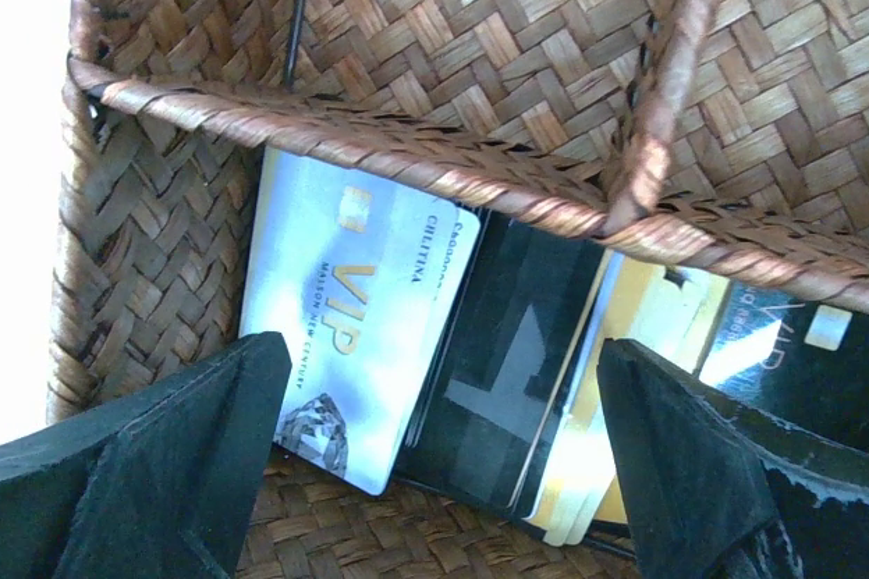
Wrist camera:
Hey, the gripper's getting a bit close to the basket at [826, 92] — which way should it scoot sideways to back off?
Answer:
left
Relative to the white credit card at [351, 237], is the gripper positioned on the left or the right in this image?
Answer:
right
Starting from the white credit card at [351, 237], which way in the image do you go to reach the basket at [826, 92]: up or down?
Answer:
up
